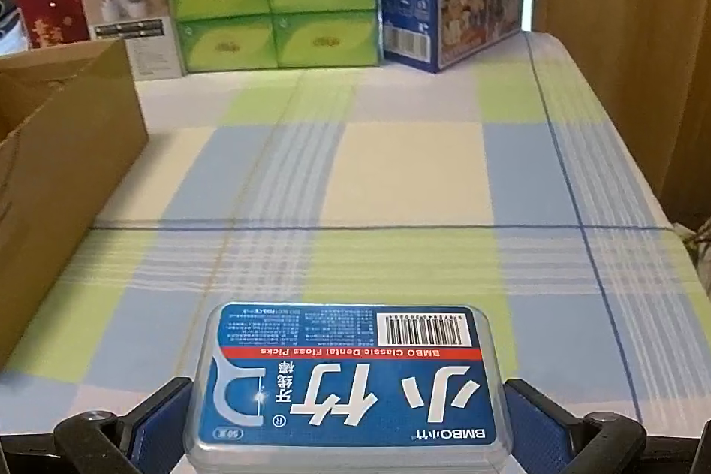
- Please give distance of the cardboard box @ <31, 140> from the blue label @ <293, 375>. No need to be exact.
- 14 inches
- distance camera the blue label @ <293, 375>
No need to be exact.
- 5 inches
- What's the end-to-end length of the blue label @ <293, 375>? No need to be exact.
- 3 inches
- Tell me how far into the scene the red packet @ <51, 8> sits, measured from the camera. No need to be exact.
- 25 inches
